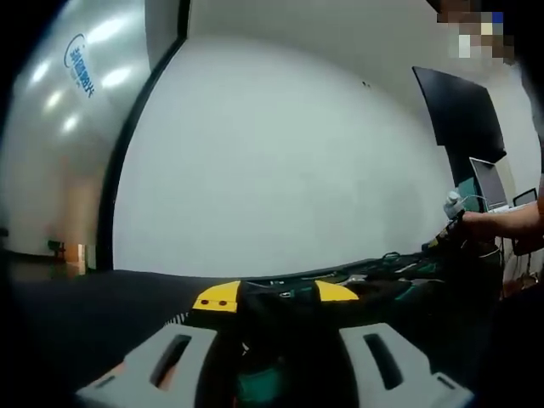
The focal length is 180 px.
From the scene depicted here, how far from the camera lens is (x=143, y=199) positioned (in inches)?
22.21

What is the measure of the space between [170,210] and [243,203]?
0.29 meters

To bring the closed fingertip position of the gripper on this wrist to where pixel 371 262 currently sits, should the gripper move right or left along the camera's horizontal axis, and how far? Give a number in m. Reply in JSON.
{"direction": "right", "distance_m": 0.333}

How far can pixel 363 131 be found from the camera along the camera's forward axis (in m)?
1.09

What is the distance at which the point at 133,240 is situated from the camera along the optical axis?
0.52 meters

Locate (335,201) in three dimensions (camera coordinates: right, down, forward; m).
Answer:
(0.297, -0.013, 0.860)

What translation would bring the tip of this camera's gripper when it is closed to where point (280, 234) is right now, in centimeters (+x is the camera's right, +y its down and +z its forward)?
(2.1, 7.3, 60.2)

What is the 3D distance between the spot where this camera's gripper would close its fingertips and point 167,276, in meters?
0.55

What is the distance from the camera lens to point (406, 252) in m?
1.00

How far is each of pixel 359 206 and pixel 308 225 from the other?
0.35 metres

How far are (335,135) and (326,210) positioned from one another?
0.47 m

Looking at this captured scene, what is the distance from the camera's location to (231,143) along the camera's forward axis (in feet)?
2.44

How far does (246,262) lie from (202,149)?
49.7cm

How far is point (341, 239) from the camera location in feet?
2.70

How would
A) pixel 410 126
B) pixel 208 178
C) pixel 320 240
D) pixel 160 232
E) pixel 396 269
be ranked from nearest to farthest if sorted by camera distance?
1. pixel 396 269
2. pixel 160 232
3. pixel 208 178
4. pixel 320 240
5. pixel 410 126

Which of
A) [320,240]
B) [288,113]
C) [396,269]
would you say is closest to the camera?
[396,269]

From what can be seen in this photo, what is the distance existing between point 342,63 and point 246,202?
1747 mm

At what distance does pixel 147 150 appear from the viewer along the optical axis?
0.60 meters

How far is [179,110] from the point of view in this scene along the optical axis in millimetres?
692

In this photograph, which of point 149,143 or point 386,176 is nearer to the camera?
point 149,143

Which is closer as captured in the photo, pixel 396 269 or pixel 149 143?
pixel 396 269

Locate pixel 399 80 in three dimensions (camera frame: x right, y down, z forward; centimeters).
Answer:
(147.2, -145.9, 135.4)

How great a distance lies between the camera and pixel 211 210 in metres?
0.65

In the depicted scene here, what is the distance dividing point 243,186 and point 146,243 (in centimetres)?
45.3

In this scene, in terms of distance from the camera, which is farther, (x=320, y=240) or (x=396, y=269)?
(x=320, y=240)

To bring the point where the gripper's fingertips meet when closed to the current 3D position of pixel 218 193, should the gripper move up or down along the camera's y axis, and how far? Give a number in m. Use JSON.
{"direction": "up", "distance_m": 0.091}

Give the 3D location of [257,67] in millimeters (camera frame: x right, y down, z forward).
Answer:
(-119, -884, 920)
